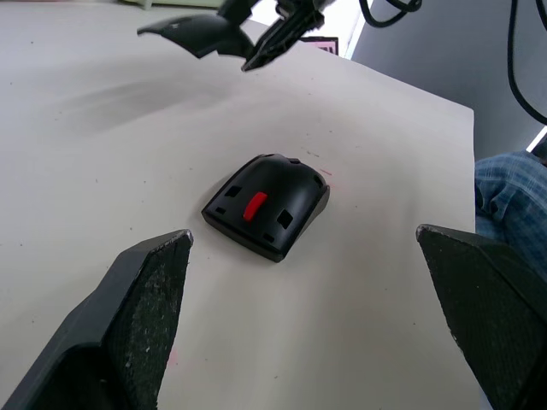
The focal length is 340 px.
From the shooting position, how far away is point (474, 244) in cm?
7.6

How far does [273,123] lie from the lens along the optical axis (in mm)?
339

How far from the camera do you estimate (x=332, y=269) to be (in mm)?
203

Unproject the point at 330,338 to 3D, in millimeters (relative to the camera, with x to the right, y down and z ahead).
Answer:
(28, 64, 164)

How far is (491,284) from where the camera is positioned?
0.227ft

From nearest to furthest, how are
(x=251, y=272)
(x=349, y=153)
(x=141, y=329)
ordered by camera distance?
(x=141, y=329) → (x=251, y=272) → (x=349, y=153)

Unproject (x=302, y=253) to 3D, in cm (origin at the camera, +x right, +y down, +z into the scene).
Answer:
(1.8, 2.8, 20.8)

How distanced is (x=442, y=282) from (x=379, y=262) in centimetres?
13.2

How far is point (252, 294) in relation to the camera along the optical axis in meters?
0.173

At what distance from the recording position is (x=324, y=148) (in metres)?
0.327

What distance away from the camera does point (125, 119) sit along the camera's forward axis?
0.270 meters

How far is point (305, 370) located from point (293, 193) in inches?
3.90

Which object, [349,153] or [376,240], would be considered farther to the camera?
[349,153]

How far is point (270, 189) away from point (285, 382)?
0.341 feet

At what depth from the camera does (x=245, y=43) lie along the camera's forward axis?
0.290 metres

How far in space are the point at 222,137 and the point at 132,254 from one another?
223 mm

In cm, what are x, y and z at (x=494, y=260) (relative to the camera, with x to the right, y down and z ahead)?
(4.6, 1.1, 7.0)

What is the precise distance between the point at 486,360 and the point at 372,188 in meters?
0.229

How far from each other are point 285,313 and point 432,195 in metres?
0.213

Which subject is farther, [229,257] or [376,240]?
[376,240]

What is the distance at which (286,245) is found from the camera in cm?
18.9

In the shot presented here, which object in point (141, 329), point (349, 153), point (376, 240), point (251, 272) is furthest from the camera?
point (349, 153)
